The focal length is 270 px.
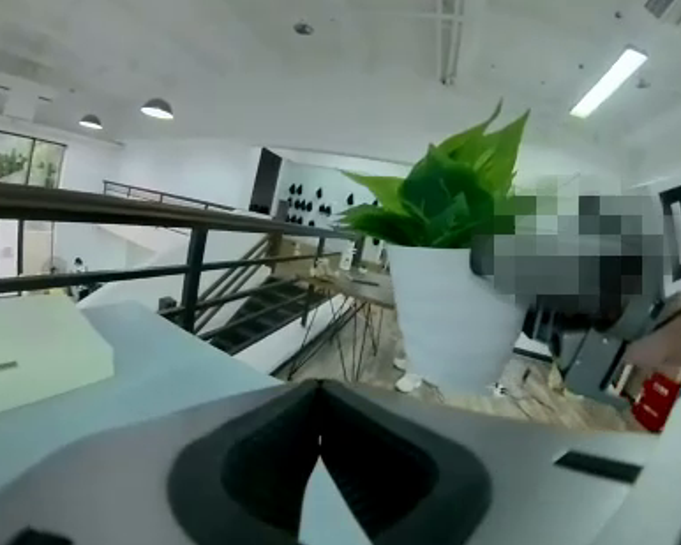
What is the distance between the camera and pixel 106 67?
10.291ft

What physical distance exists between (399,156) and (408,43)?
1.557 meters

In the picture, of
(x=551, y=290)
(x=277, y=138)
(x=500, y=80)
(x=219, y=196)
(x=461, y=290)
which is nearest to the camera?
(x=551, y=290)

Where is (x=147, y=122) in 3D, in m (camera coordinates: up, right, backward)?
(3.408, -4.390, -4.598)

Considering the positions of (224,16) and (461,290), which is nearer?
(461,290)

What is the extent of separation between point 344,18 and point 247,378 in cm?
385.6

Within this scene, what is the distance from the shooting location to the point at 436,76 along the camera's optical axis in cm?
318.7

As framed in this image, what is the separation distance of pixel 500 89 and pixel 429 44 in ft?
3.946

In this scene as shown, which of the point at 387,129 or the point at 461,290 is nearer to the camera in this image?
the point at 461,290

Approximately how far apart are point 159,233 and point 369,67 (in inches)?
212.12

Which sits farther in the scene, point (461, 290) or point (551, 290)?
point (461, 290)

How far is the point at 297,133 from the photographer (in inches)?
153.68

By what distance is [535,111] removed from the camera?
3016mm

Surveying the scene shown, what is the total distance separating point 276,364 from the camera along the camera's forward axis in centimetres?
170.8

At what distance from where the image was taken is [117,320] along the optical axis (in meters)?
0.489

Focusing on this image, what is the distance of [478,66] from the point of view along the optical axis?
2689mm

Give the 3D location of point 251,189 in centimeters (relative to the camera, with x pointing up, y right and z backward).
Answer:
(161.0, -172.2, -481.4)

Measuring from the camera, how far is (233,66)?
142.47 inches

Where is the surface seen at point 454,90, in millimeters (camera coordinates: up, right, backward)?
(2542, 1682, -3183)

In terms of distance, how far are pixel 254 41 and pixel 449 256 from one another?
15.313 feet

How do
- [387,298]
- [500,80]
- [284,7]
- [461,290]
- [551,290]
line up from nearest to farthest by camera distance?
[551,290], [461,290], [387,298], [284,7], [500,80]

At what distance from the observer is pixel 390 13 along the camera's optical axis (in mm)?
2211

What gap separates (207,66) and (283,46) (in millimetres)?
1619
